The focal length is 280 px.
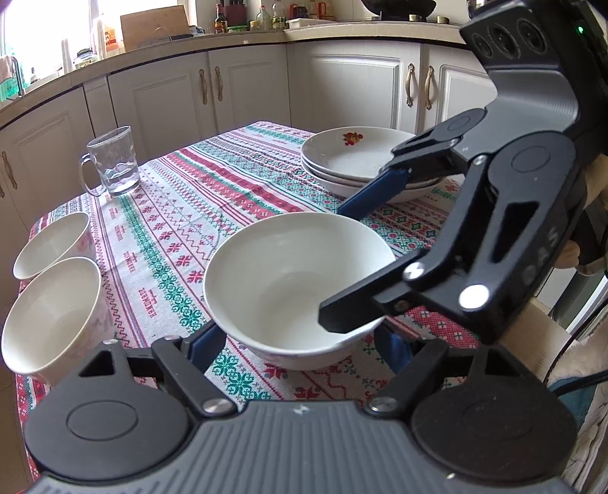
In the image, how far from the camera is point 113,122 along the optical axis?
2.395ft

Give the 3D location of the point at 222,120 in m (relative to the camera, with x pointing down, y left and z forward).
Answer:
(-0.553, 0.322, 1.025)

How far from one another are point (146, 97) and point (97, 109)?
0.600ft

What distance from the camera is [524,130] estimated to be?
87 mm

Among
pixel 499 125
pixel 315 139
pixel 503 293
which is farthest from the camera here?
pixel 315 139

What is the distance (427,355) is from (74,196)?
3.593 feet

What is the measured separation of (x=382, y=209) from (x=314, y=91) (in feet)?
3.223

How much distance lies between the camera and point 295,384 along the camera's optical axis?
161 mm

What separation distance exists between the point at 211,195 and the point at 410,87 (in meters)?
0.751

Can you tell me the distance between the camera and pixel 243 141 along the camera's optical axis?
1.715 feet

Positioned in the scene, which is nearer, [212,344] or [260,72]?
[212,344]

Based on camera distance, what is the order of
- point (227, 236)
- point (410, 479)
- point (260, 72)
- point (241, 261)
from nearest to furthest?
point (410, 479) < point (241, 261) < point (227, 236) < point (260, 72)

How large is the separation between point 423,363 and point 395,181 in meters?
0.122

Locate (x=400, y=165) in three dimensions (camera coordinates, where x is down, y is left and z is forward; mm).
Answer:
(-57, -62, 165)

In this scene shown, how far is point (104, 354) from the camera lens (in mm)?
75

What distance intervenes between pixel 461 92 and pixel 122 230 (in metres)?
0.887

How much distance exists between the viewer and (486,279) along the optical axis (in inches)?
2.47

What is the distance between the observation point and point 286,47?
1002 millimetres

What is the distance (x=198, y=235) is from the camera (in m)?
0.283

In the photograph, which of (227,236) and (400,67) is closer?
(227,236)

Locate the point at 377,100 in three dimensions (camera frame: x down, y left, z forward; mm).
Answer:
(-543, -263, 856)

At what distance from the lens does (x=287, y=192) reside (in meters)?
0.343

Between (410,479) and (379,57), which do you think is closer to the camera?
(410,479)
